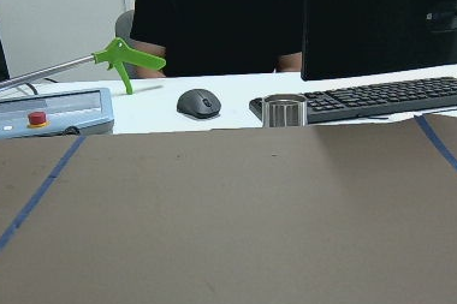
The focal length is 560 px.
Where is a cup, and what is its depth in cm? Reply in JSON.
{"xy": [283, 109], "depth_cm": 69.1}
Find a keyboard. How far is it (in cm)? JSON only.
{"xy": [443, 91], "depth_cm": 105.6}
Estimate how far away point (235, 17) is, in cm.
144.0
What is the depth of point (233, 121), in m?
1.011
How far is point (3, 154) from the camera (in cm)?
62.4
